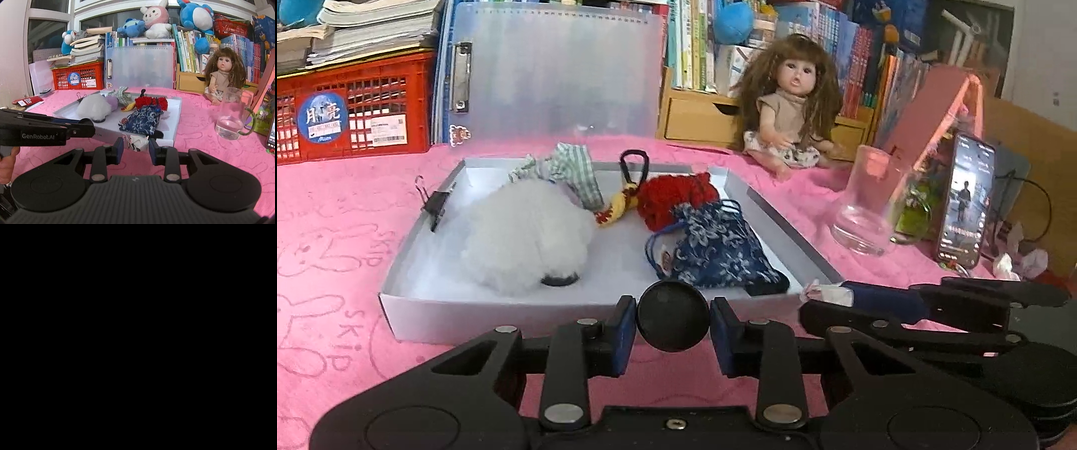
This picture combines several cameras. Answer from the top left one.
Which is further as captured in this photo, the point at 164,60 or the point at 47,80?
the point at 47,80

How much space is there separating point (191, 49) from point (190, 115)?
0.399m

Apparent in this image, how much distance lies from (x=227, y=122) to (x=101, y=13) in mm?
957

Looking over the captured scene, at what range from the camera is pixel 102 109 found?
0.303 m

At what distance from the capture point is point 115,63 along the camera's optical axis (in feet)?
1.920

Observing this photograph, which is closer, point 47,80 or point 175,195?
point 175,195

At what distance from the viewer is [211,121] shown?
30.0 cm

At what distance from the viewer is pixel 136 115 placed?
0.259 meters

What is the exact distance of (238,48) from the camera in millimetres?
428

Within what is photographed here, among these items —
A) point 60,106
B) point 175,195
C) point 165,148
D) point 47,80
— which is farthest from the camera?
point 47,80

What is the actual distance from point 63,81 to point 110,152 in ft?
2.524

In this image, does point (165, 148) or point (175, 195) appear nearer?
point (175, 195)

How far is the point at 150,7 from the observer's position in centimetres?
60.3

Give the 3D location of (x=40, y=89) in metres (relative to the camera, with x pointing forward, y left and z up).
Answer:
(0.613, 0.575, 0.123)

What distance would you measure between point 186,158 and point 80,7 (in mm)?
1101

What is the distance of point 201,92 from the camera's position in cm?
53.1

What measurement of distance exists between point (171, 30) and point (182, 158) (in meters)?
0.664

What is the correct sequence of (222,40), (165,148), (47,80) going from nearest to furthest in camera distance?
(165,148) → (222,40) → (47,80)

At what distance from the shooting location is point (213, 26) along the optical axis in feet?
1.651

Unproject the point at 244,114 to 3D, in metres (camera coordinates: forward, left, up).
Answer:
(0.230, -0.267, -0.013)

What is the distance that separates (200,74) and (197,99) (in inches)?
6.59

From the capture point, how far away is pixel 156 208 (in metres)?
0.037

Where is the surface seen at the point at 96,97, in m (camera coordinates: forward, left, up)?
(0.315, 0.099, 0.029)
